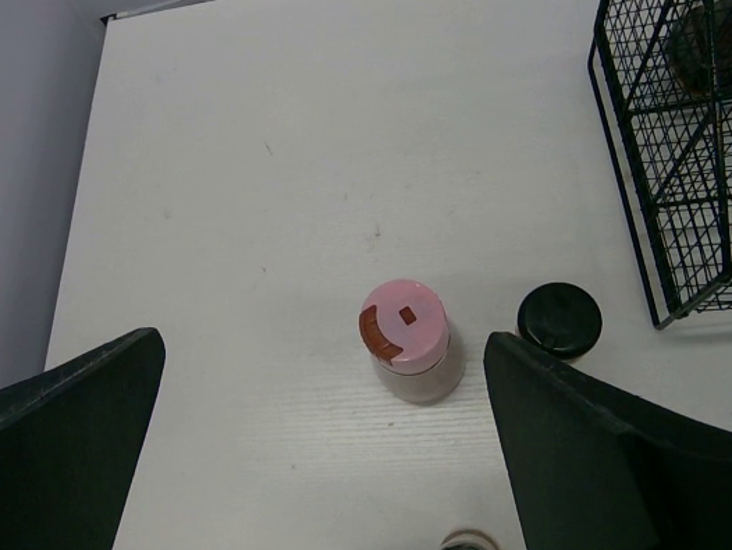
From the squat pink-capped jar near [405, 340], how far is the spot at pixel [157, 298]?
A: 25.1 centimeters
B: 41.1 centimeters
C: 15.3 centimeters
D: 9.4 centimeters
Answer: A: 25.1 centimeters
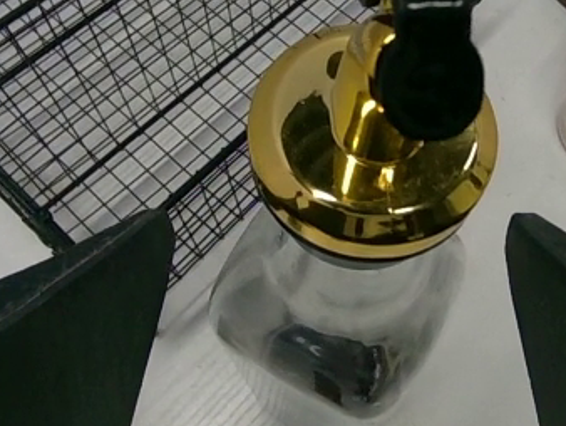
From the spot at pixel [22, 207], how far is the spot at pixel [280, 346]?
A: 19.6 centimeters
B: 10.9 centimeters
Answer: A: 19.6 centimeters
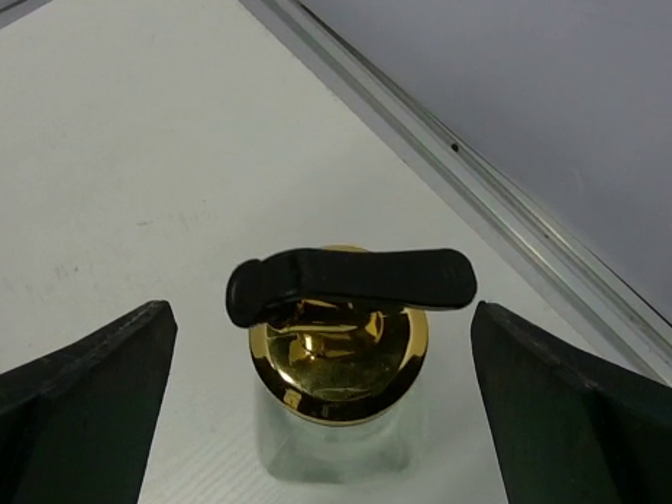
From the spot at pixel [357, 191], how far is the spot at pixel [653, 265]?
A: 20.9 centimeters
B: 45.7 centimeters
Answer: A: 20.9 centimeters
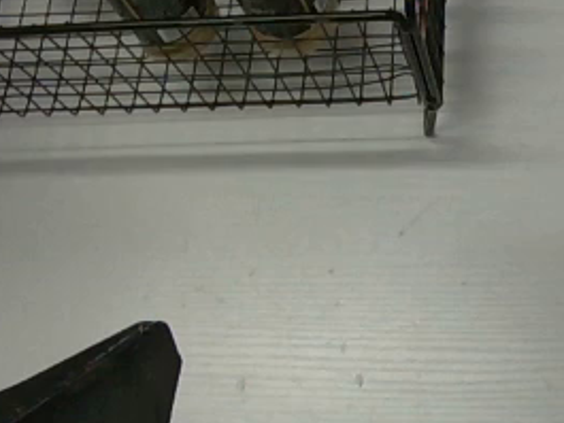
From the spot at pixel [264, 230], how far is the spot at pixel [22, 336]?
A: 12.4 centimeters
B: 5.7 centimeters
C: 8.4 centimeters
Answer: A: 12.4 centimeters
